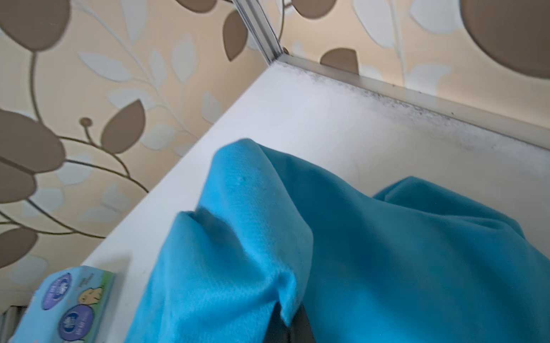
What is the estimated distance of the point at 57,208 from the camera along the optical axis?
1.584ft

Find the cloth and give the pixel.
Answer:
(400, 265)

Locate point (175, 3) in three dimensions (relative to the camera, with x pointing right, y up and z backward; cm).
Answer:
(-17.8, 28.2, -44.5)

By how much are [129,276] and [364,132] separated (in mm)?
396

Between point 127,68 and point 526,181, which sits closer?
point 526,181

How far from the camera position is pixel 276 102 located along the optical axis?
0.425 metres

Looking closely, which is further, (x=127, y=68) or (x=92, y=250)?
(x=92, y=250)

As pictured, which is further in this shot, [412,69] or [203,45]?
[203,45]

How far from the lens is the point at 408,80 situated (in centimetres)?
31.3

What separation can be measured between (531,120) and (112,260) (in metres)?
0.589

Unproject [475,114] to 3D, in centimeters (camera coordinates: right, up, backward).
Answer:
(22.2, 5.9, -25.5)

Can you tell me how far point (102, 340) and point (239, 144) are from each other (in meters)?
0.378

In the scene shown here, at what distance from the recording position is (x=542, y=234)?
17.6 centimetres

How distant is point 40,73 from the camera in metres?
0.389

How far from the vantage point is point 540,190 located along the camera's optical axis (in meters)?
0.192

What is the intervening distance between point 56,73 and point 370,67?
490mm

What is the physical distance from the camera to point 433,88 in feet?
0.944

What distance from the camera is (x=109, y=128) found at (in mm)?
473
